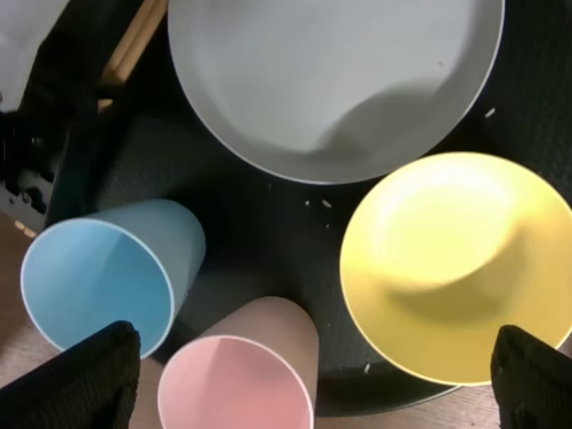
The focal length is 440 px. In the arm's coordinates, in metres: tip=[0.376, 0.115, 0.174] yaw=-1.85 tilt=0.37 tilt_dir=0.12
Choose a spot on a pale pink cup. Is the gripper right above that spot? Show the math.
Pale pink cup: pixel (238, 382)
Spot straight below the gripper: (352, 233)
Offset right in the picture: about -0.070 m
Offset up in the picture: about -0.100 m
Picture right, in the arm's axes = (cos(yaw), sin(yaw)) = (cos(-1.85), sin(-1.85)) = (-0.276, -0.961)
Picture up, in the arm's axes = (-sin(yaw), cos(yaw)) = (0.961, -0.276)
Move = offset right * picture right + offset up * picture up = -0.070 * (-0.276, -0.961) + (-0.100) * (0.961, -0.276) = (-0.077, 0.095) m
Goal = tip + move = (0.376, 0.115) + (-0.077, 0.095) = (0.299, 0.210) m
Length of the move = sqrt((-0.077)^2 + 0.095^2) = 0.122 m
Lined up (within 0.02 m)? 0.122 >= 0.02, so no
